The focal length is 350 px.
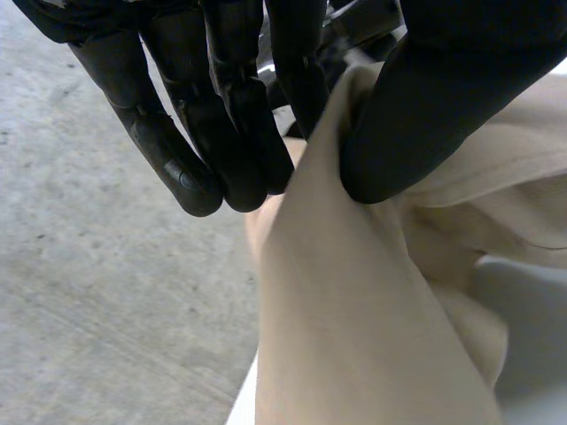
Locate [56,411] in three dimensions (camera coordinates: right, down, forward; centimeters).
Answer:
(-32.9, 28.3, 49.8)

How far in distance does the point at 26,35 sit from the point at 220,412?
76.7 centimetres

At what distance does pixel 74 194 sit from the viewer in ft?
1.954

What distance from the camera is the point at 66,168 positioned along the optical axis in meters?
0.601

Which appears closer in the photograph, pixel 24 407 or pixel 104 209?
pixel 24 407

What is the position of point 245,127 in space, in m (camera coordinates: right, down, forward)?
(-0.014, -0.033, 0.130)

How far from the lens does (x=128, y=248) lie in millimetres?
614

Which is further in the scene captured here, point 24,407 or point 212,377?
point 212,377

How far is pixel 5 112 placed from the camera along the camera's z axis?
58.0 cm

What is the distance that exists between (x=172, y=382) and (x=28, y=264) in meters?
0.297

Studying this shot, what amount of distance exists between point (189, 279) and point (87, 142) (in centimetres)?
31.2

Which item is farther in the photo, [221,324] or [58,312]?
[221,324]

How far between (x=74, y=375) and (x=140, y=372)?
94mm

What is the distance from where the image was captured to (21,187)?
1.834ft

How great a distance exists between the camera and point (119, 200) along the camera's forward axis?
630mm

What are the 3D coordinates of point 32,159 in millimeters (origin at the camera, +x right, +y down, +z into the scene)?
(-424, -94, 579)

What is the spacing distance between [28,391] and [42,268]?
6.90 inches

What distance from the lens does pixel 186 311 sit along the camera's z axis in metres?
0.633

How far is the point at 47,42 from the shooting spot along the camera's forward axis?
2.127 ft

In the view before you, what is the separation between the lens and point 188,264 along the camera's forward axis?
0.660 meters

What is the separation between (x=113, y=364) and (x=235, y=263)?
0.896 ft
